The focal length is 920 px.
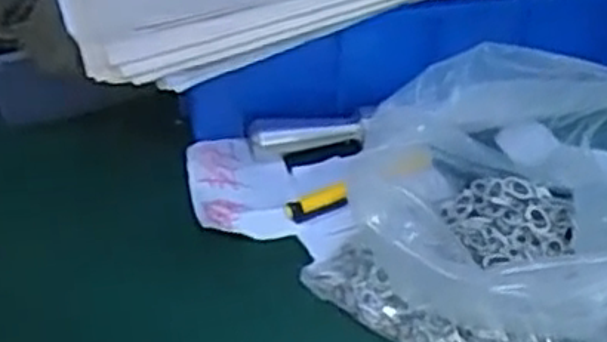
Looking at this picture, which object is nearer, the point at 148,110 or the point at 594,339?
the point at 594,339

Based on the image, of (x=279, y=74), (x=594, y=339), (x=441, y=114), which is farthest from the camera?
(x=279, y=74)

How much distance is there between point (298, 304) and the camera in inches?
17.29

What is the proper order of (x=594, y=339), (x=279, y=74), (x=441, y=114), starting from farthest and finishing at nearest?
(x=279, y=74) > (x=441, y=114) > (x=594, y=339)

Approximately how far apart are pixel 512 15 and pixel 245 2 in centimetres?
14.9

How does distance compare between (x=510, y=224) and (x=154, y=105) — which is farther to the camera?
(x=154, y=105)

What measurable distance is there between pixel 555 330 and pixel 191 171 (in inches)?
8.38

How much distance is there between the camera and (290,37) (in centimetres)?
42.9

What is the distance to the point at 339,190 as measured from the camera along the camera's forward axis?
0.481 metres

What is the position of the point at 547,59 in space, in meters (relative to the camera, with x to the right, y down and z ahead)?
(0.112, -0.051, 0.414)

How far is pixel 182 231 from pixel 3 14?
0.535 feet

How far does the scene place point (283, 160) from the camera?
0.500m

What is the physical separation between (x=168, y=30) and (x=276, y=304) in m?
0.136

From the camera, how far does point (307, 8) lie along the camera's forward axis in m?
0.427

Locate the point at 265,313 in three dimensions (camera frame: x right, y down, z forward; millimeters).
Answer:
(-17, 67, 437)

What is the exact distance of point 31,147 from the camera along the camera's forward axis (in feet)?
1.720

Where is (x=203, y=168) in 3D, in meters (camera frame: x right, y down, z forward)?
(-0.052, -0.002, 0.495)

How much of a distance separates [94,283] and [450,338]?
6.93 inches

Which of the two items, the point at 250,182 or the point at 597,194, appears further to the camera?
the point at 250,182

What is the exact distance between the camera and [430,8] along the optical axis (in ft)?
1.541

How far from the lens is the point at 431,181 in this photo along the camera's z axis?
0.461 metres

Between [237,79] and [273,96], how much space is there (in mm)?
22

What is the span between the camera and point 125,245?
1.546 feet
